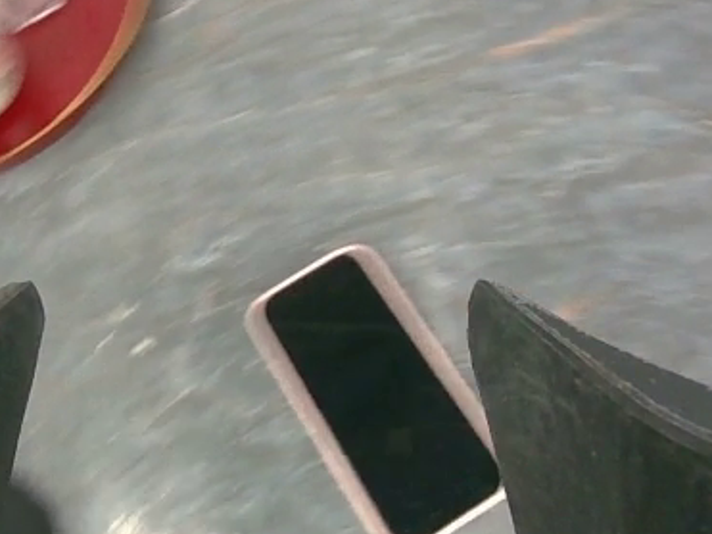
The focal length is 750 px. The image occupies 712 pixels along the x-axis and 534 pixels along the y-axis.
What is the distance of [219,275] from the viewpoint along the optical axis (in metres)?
0.435

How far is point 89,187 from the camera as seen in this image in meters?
0.455

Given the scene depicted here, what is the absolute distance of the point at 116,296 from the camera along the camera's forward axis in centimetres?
43.3

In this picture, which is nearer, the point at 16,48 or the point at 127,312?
the point at 127,312

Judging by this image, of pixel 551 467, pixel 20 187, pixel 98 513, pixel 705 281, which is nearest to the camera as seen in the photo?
pixel 551 467

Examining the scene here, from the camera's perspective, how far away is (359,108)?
46.3 centimetres

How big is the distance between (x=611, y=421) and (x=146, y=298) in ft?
1.212

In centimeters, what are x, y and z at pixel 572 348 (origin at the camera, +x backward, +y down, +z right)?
(-11.3, 1.1, 3.0)

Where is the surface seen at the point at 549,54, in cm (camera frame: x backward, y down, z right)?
(-46.9, -13.1, 11.9)

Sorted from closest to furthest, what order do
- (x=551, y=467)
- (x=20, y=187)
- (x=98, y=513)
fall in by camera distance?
(x=551, y=467) < (x=98, y=513) < (x=20, y=187)

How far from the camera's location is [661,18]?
0.474 m

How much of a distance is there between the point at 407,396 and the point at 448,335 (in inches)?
1.61

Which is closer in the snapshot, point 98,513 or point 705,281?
point 98,513

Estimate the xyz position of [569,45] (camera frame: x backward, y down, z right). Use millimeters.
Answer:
(-470, -137, 131)

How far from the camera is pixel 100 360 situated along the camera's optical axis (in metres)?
0.423

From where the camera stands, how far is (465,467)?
39.4cm

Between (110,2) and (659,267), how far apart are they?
383 mm

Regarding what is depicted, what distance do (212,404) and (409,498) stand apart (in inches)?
4.50

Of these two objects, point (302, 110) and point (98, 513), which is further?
point (302, 110)

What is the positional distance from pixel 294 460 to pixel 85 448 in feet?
0.381

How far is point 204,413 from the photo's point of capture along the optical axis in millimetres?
412

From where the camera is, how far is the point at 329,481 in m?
0.401

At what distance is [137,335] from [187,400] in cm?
4.8
